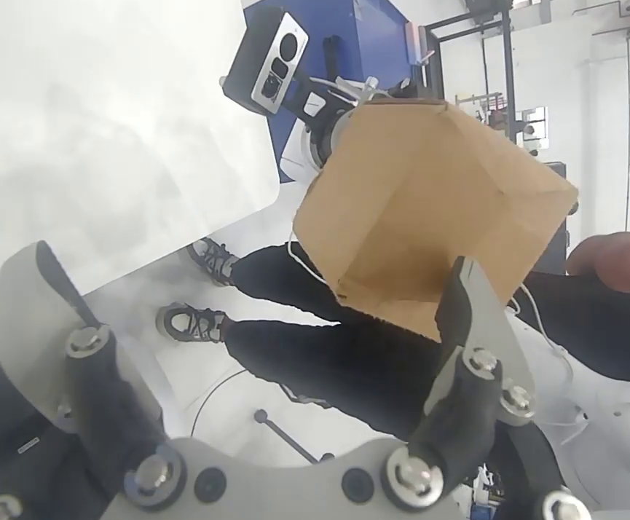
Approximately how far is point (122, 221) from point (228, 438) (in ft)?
4.56

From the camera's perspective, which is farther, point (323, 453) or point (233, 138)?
point (323, 453)

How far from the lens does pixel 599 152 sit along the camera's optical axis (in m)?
5.87

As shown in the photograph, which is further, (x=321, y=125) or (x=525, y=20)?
(x=525, y=20)

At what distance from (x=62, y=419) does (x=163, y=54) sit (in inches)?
20.13

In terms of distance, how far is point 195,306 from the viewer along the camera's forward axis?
4.426 feet

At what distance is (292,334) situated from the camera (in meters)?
0.94

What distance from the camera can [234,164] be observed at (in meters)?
0.57

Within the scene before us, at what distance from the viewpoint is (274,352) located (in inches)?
36.85

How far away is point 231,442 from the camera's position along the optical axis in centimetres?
153.0

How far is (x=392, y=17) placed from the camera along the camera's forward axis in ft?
2.98

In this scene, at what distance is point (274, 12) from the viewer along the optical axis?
0.22 metres

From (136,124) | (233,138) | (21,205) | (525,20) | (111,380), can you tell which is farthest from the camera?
(525,20)

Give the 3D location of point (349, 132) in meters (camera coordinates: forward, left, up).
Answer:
(0.175, -0.018, 0.064)

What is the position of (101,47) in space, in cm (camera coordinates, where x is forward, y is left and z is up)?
(36.8, 24.8, 24.7)

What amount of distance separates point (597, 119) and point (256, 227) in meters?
6.82

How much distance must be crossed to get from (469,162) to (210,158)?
18.46 inches

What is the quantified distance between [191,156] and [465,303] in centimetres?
46.8

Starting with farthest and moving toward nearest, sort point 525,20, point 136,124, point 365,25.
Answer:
1. point 525,20
2. point 365,25
3. point 136,124

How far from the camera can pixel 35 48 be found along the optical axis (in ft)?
1.01

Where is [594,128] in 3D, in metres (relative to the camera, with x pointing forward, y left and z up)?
(5.826, -4.687, 2.192)

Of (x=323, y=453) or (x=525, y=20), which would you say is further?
(x=525, y=20)

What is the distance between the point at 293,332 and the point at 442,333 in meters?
0.85
